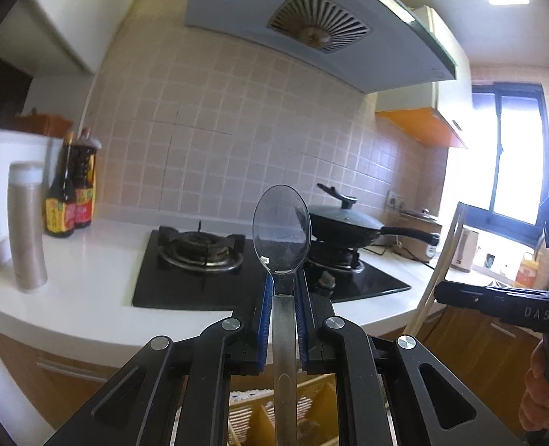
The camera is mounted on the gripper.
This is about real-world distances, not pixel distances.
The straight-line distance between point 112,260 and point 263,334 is 486 millimetres.
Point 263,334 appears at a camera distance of 78 millimetres.
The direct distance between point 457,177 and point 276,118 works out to 1272 millimetres.
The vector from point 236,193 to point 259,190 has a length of 93 millimetres.
